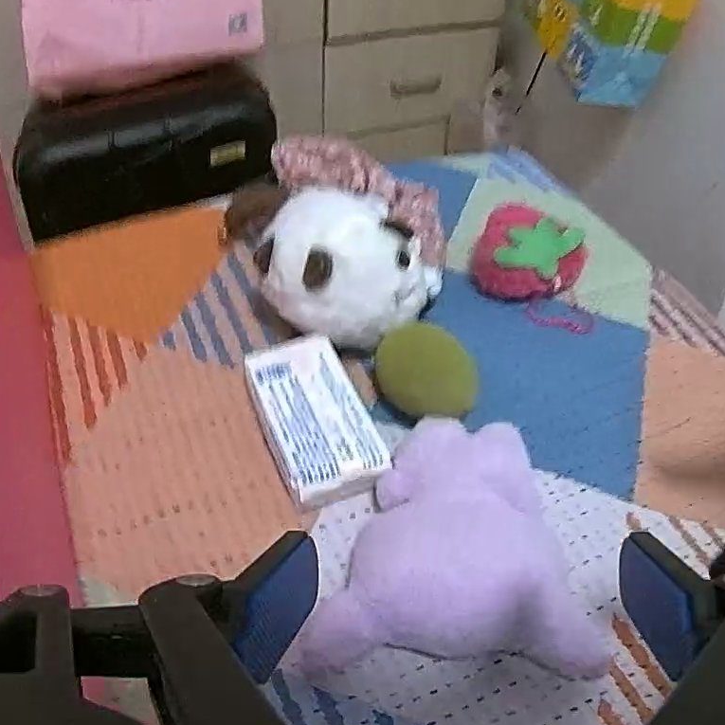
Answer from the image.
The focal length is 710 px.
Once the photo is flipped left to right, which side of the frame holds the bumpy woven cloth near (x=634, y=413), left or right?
left
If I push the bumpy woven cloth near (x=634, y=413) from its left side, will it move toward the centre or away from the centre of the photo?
away from the centre
